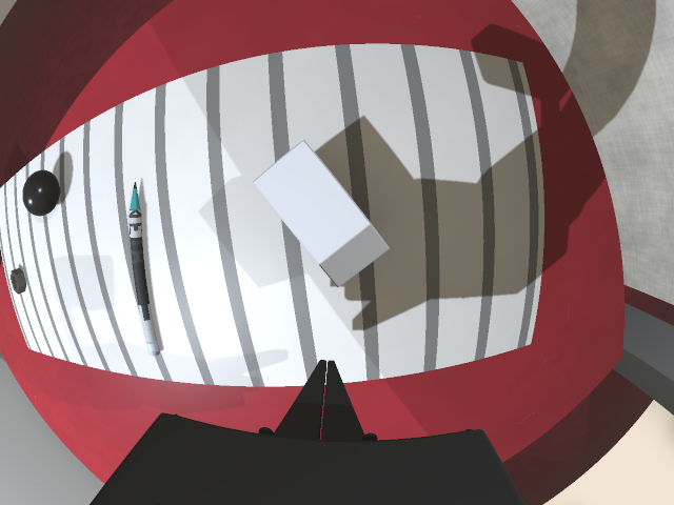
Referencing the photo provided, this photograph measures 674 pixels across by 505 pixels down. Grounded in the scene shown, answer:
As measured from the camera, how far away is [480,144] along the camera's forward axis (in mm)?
145

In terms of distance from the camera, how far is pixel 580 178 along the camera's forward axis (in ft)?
0.489

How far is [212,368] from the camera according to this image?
173mm

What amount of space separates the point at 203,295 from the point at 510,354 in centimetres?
23.7

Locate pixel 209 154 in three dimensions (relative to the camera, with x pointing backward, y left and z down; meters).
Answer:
(-0.144, 0.079, -0.060)

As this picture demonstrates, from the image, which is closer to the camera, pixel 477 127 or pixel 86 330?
pixel 477 127

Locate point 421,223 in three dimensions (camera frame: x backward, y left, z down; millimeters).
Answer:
(-155, -51, -17)

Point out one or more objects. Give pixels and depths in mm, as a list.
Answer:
- block [320, 214]: 110 mm
- ball [45, 193]: 119 mm
- pen [141, 274]: 151 mm

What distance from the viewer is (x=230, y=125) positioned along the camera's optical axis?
0.141 m

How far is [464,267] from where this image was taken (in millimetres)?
160

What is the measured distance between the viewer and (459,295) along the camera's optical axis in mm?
164

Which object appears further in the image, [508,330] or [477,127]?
[508,330]

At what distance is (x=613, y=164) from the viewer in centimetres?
21.6

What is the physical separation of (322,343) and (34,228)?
0.318m

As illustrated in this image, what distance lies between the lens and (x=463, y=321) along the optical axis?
0.551 ft

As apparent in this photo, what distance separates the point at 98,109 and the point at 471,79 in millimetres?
282

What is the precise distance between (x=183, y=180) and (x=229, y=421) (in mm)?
195
